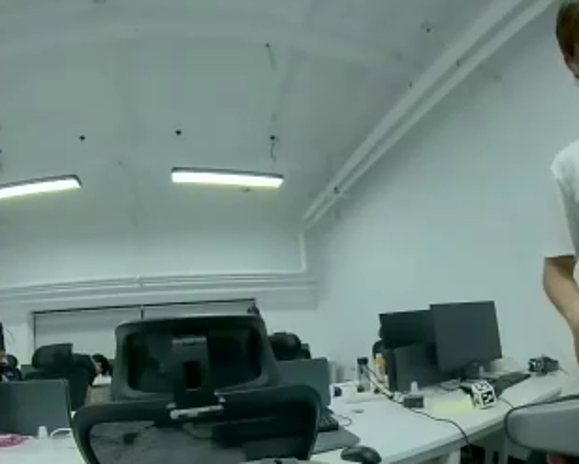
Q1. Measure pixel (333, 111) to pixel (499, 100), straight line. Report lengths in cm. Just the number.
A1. 162

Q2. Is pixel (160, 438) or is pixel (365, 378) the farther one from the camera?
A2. pixel (365, 378)

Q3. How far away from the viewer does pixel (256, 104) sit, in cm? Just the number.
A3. 294

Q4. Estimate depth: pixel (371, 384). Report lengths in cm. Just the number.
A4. 136

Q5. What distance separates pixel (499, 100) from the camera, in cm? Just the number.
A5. 192

